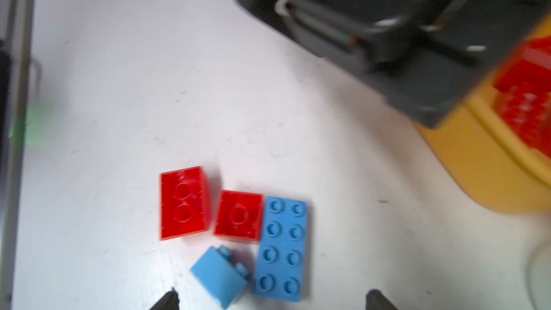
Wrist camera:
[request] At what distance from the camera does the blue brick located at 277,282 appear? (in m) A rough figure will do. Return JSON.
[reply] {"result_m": 0.14}
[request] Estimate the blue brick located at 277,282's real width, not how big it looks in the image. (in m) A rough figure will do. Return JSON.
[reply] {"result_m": 0.03}
